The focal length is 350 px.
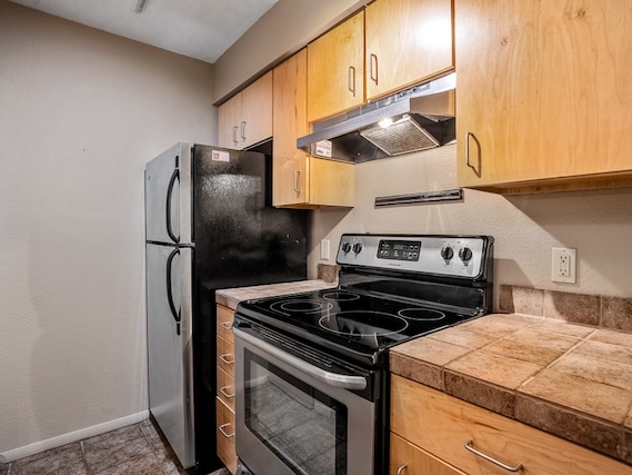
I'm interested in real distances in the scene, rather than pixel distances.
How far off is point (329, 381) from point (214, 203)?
1211mm

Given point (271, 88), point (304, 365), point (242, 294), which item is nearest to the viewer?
point (304, 365)

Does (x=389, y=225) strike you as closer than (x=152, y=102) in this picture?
Yes

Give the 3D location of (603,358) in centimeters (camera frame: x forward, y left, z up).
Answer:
(83, -70, -30)

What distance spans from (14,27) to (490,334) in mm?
2851

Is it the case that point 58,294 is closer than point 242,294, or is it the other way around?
point 242,294

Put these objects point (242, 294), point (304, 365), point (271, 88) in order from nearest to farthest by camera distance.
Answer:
point (304, 365)
point (242, 294)
point (271, 88)

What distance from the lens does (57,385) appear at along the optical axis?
2.16 meters

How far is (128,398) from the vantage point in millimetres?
2394

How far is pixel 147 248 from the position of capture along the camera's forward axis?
2414 millimetres

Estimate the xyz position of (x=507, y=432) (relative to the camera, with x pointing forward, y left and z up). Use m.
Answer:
(0.70, -0.39, -0.39)

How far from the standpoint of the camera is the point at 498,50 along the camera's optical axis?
1.02 m

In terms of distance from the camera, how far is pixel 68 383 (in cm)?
219

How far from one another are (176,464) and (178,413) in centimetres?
33

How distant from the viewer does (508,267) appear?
1328mm

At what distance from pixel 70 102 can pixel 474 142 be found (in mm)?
2356

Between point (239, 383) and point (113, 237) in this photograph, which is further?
point (113, 237)

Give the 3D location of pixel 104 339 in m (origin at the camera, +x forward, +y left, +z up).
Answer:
(2.32, 1.38, -0.67)

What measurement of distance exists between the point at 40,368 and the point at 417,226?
2.32m

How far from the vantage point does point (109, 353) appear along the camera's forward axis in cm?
233

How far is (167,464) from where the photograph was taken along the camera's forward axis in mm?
1962

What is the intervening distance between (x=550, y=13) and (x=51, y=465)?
2999 mm

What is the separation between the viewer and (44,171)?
6.94ft
